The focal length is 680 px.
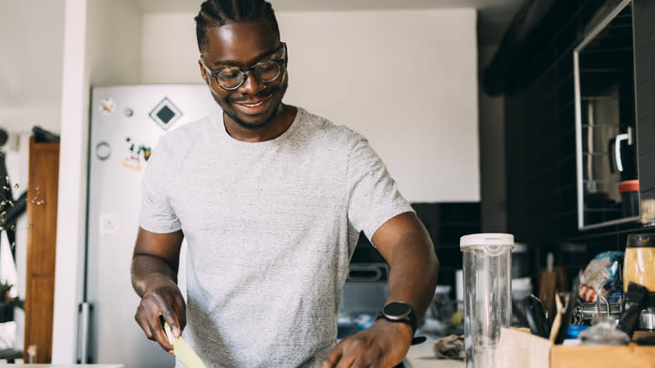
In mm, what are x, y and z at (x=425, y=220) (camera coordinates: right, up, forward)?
(537, -200, 3748)

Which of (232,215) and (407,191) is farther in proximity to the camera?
(407,191)

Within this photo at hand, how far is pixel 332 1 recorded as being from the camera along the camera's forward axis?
3696 mm

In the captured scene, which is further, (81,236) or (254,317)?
(81,236)

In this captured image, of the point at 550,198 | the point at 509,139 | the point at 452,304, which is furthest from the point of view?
the point at 509,139

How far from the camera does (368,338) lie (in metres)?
0.86

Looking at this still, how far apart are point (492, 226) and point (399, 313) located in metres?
3.75

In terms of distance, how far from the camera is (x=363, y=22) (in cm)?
385

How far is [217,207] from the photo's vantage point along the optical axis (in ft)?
3.94

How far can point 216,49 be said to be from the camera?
111 cm

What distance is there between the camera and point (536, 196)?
156 inches

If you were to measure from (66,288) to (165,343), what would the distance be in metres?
2.07

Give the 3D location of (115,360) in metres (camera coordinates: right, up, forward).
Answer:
(-0.91, -0.76, 2.93)

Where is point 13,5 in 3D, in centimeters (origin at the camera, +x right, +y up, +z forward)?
(-180, 103, 390)

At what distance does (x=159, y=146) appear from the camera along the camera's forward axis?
1.29m

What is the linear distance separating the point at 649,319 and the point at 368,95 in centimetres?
256

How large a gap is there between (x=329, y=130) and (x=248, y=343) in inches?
15.9

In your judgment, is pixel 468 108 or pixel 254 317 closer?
pixel 254 317

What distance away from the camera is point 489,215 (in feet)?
14.9

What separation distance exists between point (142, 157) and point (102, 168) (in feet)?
0.62

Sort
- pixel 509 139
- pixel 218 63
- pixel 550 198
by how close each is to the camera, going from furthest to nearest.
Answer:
pixel 509 139 → pixel 550 198 → pixel 218 63

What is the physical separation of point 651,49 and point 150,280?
5.97 feet

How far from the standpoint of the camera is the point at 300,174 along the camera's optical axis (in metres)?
1.19
